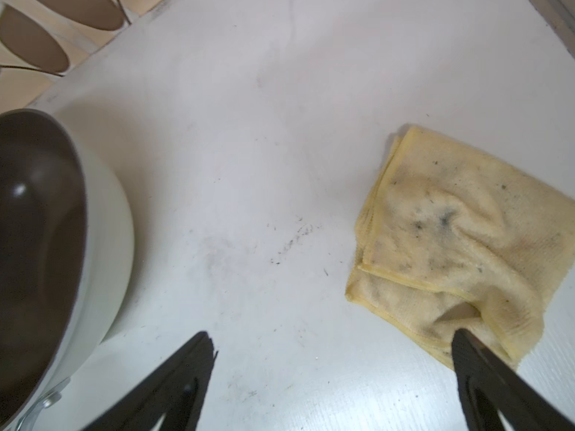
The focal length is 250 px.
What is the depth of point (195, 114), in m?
0.319
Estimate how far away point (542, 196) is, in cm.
20.0
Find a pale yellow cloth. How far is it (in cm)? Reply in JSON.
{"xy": [472, 238], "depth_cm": 20.1}
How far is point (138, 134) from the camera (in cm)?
34.0
